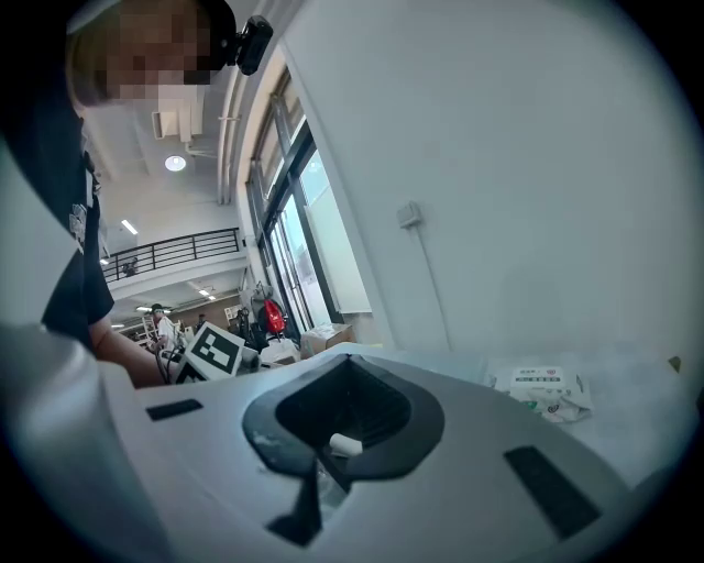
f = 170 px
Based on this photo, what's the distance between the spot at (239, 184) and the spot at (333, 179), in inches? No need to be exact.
About 176 in apart.
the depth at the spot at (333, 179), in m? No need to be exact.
Its depth is about 0.87 m.
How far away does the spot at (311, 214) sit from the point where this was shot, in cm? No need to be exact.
Roughly 178 cm.
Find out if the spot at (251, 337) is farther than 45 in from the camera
yes
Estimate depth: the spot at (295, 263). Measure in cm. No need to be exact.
Somewhere near 236 cm.
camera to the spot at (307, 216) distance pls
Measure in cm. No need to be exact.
Maybe 180 cm.
